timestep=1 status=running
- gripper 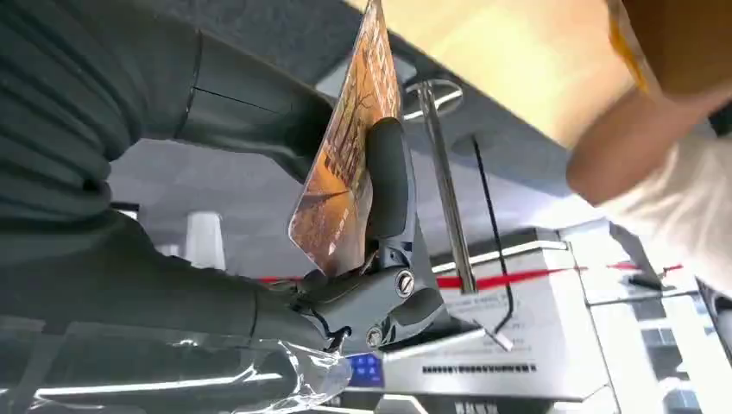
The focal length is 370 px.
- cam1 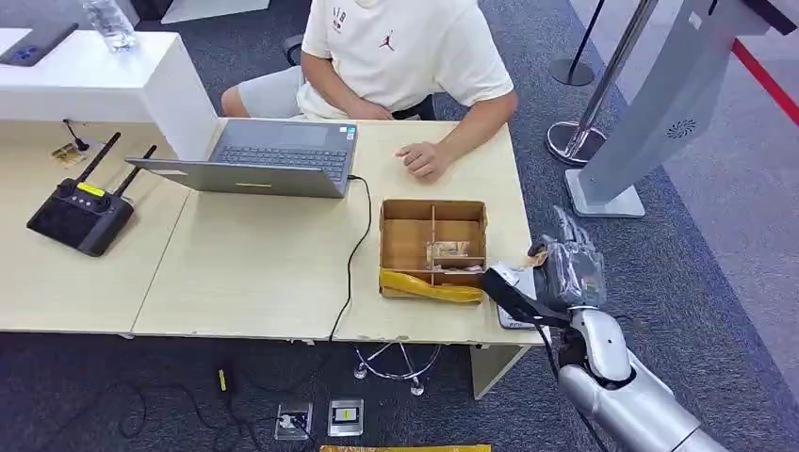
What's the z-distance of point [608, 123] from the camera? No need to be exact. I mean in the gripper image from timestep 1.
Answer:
47 cm
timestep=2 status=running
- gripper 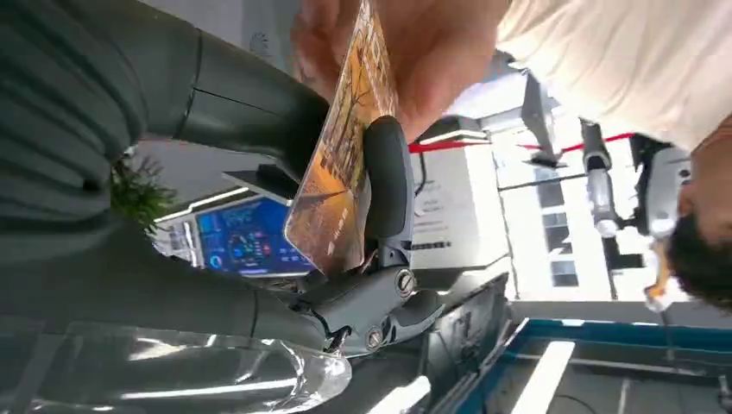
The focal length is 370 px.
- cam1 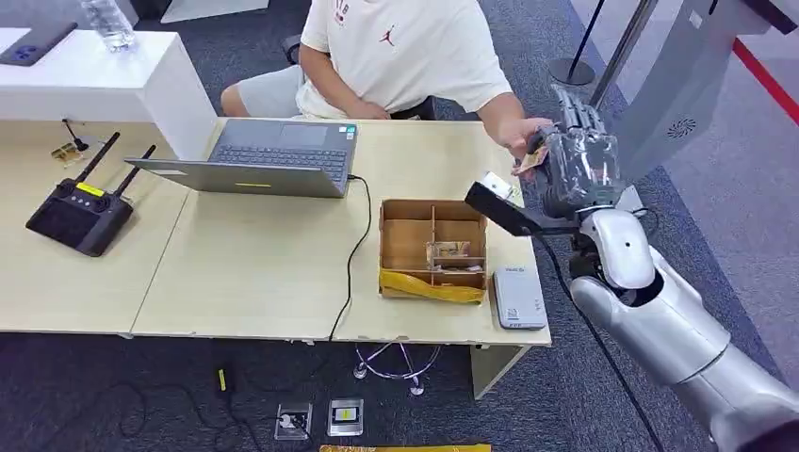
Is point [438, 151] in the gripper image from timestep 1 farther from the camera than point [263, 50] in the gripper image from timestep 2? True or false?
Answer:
True
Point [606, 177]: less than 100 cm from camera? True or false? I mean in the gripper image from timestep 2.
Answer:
False
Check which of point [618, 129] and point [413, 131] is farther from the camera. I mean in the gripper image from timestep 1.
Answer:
Point [413, 131]
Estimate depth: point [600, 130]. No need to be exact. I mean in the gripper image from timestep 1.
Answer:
48 cm
